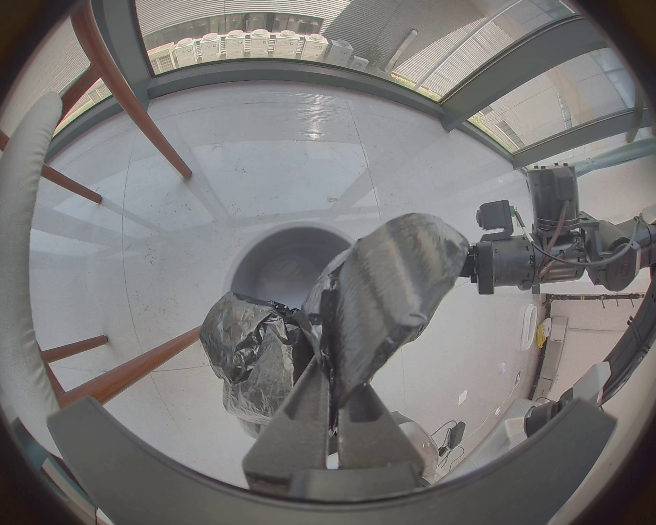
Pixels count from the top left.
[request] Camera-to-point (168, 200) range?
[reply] Around 36.9 centimetres
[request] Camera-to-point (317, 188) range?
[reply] Around 50.6 centimetres
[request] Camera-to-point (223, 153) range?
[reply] Around 42.0 centimetres
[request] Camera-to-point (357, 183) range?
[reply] Around 55.0 centimetres
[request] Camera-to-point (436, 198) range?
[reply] Around 67.0 centimetres
